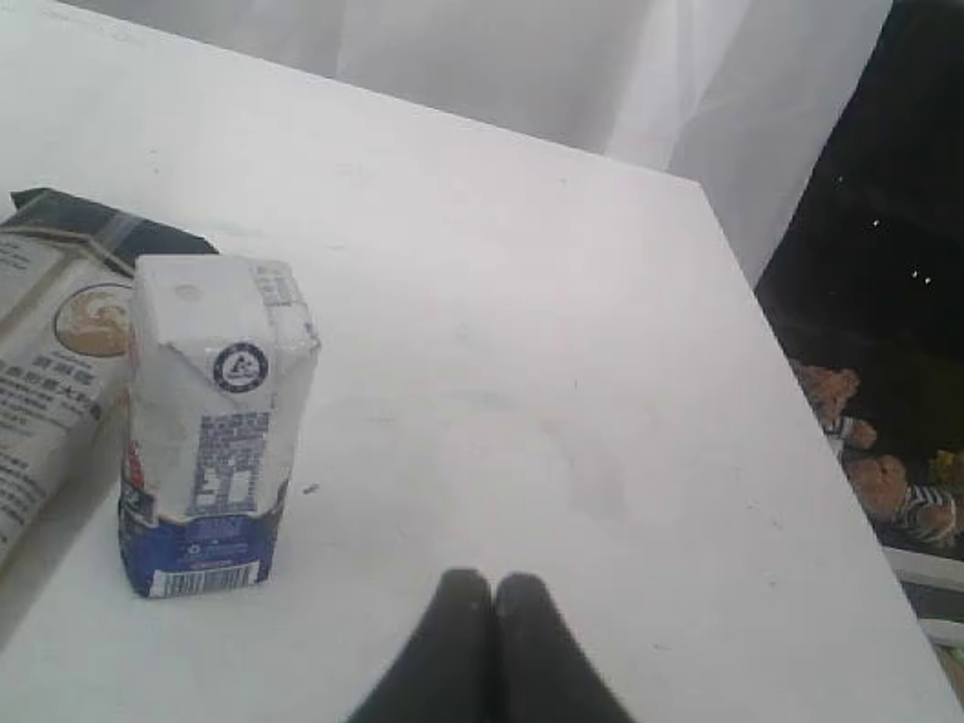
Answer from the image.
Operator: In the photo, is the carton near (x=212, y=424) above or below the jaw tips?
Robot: In the photo, the carton near (x=212, y=424) is above the jaw tips.
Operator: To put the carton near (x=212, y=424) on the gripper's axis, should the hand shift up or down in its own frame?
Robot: You'd move down.
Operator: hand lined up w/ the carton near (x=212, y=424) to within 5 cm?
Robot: no
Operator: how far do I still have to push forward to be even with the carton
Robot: Estimated 12.9 cm.
